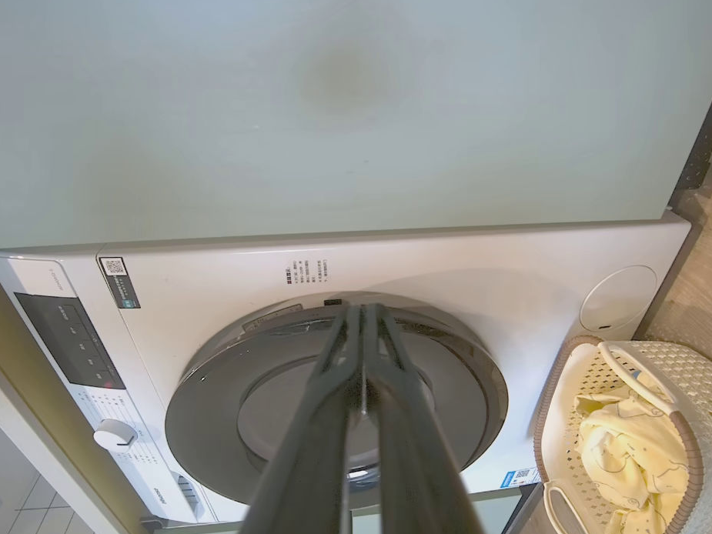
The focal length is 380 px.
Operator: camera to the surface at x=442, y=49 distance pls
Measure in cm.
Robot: 31.7
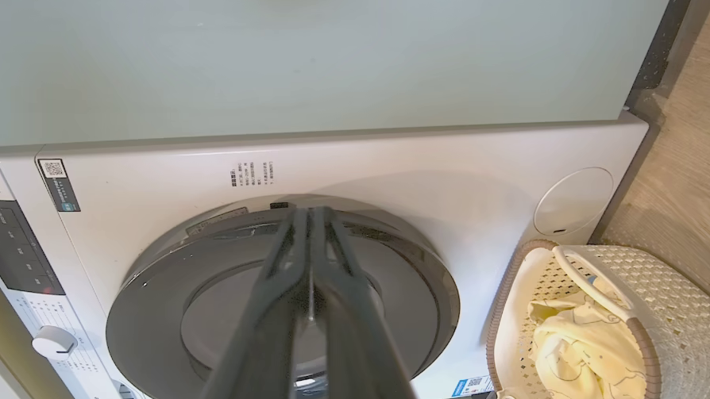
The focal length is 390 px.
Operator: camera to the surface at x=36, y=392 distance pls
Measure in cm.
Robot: 58.9
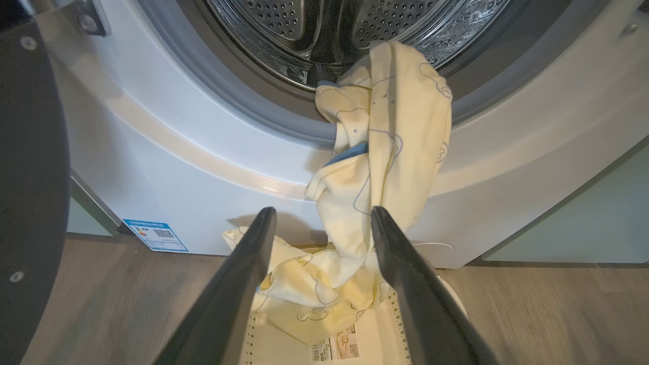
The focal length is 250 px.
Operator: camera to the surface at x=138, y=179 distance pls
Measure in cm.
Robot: 29.1
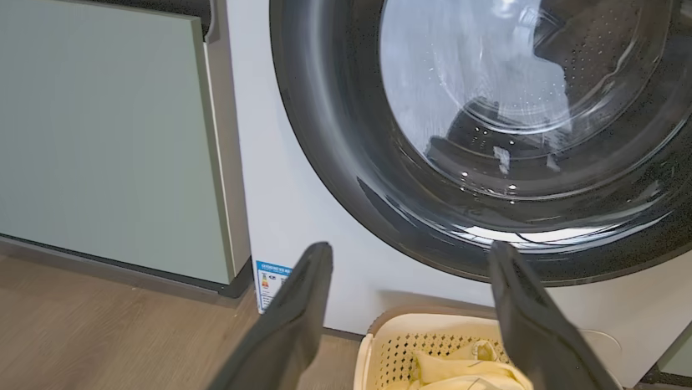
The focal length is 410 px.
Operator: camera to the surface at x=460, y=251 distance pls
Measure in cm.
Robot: 46.8
